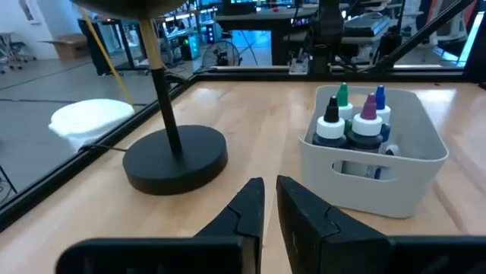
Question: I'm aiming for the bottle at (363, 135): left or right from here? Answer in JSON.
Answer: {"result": "right"}

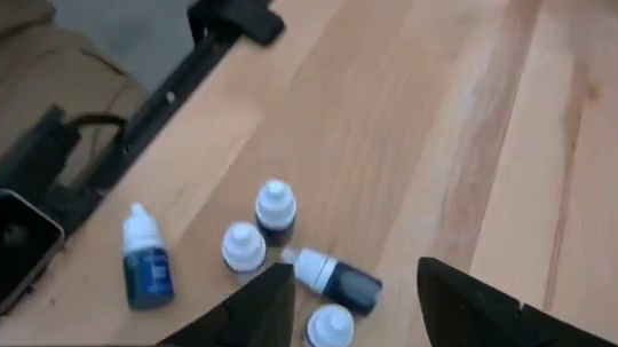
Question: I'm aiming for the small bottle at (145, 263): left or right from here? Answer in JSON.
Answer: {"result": "left"}

